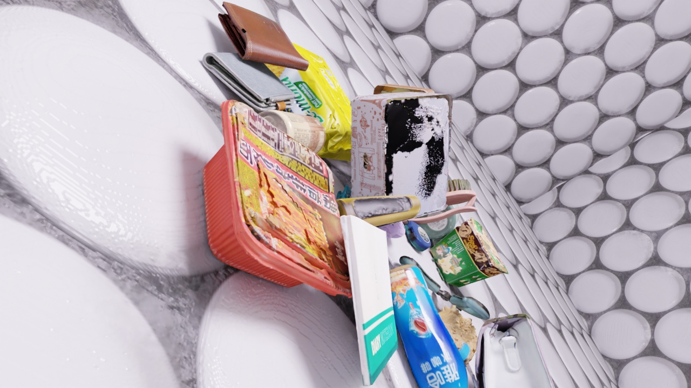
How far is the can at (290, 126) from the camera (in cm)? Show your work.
Edges: (262, 111), (321, 149)
True size across the view ≈ 9.2 cm
Size in pixels = √((321 − 262)² + (149 − 111)²) = 70 px
Focal length ≈ 500 px
Depth = focal length × true size / size in pixels = 500 × 9.2 / 70 = 65.7 cm
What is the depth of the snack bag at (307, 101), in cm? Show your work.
Edges: (293, 44), (349, 160)
True size across the view ≈ 21.7 cm
Size in pixels = √((349 − 293)² + (160 − 44)²) = 129 px
Depth = focal length × true size / size in pixels = 500 × 21.7 / 129 = 84.1 cm
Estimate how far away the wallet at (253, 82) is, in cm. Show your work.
Edges: (216, 52), (284, 110)
True size across the view ≈ 12.2 cm
Size in pixels = √((284 − 216)² + (110 − 52)²) = 89 px
Depth = focal length × true size / size in pixels = 500 × 12.2 / 89 = 68.5 cm
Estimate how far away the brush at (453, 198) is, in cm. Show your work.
Edges: (409, 220), (474, 203)
True size across the view ≈ 13.0 cm
Size in pixels = √((474 − 409)² + (220 − 203)²) = 67 px
Depth = focal length × true size / size in pixels = 500 × 13.0 / 67 = 97.0 cm
